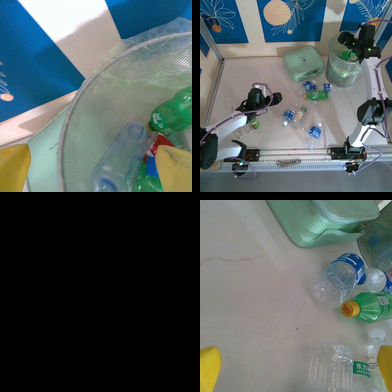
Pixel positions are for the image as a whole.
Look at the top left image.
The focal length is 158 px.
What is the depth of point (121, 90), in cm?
25.8
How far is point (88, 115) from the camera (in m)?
0.232
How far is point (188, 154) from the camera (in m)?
0.077
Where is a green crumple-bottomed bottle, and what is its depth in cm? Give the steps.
Position in the image: (183, 114)
Edge pixels: (176, 93), (190, 127)
Apparent span = sqrt((190 - 176)^2 + (127 - 93)^2) = 37 px
Actual span ≈ 6.0 cm
Distance from the camera = focal length * actual span / apparent span = 158 * 6.0 / 37 = 25.6 cm
